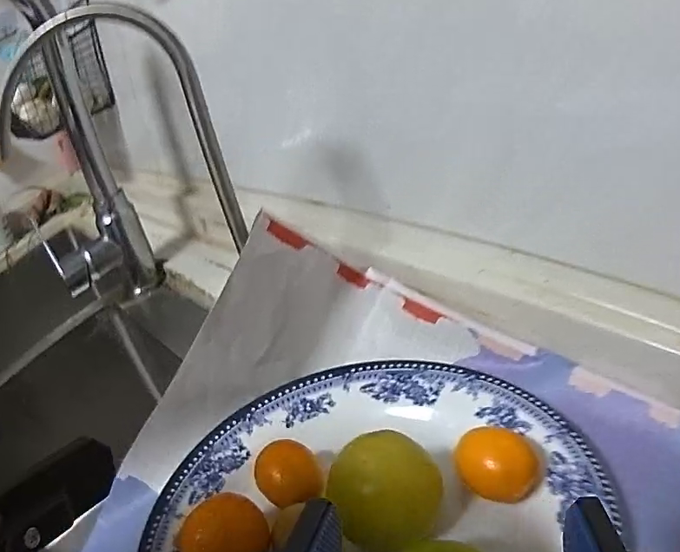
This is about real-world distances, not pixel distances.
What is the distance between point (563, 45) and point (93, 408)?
0.405 metres

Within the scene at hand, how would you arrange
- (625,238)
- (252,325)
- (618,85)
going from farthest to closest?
(252,325) > (625,238) > (618,85)

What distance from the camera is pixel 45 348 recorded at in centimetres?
50.1

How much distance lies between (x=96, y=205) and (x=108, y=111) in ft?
0.805

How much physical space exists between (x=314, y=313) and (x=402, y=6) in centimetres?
17.8

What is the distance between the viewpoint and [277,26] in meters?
0.328

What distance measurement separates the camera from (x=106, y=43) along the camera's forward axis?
0.568 meters

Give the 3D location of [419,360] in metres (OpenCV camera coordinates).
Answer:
(0.043, 0.046, 0.287)

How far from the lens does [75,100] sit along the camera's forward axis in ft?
1.420

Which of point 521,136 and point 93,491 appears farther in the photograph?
point 521,136

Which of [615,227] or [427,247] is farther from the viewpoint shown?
[427,247]

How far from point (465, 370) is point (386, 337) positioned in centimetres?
5.3

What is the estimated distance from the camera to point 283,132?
1.256 feet

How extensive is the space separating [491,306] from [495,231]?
0.137ft

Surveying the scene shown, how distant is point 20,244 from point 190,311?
576mm

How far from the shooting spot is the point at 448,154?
0.278 meters

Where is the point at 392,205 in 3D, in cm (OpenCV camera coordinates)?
(3.2, -4.4, 33.2)

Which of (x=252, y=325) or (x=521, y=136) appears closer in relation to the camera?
(x=521, y=136)

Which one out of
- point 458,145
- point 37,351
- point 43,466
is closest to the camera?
point 43,466

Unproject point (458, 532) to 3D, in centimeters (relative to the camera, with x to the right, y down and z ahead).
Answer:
(4.7, 10.7, 20.1)

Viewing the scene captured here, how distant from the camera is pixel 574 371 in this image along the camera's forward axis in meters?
0.251

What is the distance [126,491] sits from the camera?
0.993ft

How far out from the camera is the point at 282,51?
337mm
